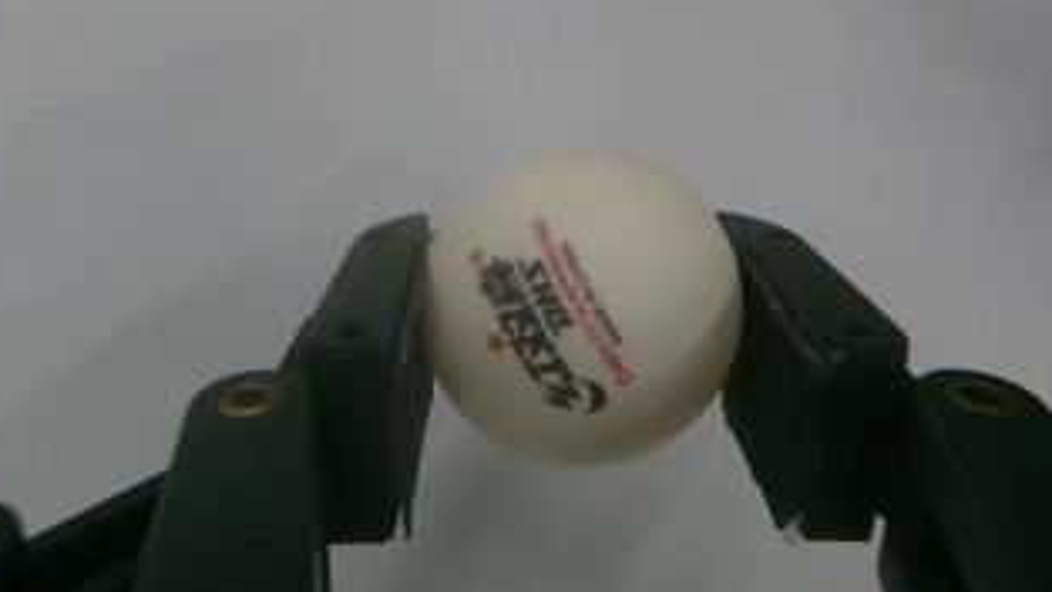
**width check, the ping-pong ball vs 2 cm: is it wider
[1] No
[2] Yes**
[2] Yes

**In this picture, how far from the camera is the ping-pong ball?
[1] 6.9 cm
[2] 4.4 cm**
[1] 6.9 cm

